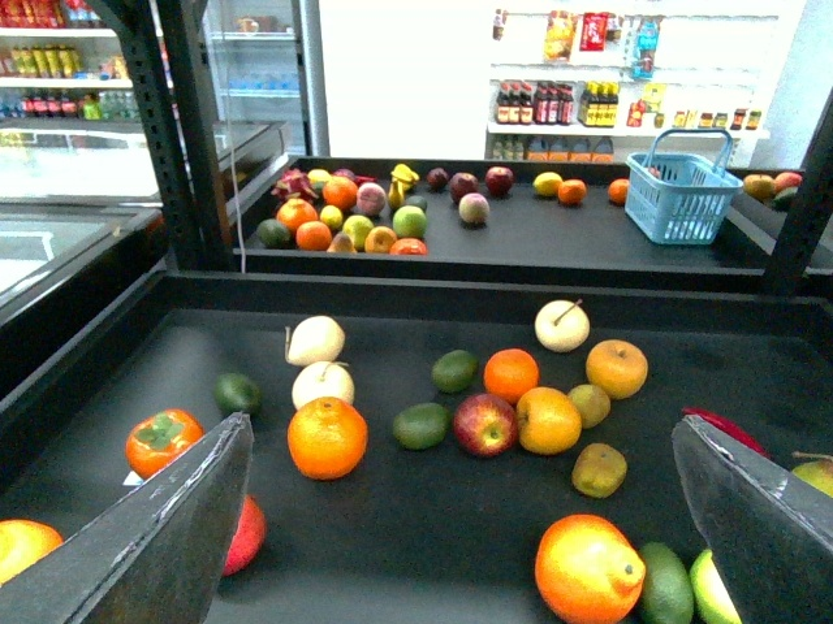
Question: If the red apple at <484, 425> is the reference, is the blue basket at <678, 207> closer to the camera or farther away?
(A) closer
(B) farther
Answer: B

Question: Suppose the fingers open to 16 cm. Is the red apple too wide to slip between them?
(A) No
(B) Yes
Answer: A

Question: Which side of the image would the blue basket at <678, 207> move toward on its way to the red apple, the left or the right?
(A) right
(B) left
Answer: B

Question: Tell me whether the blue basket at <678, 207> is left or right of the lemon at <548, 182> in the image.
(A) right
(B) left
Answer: A

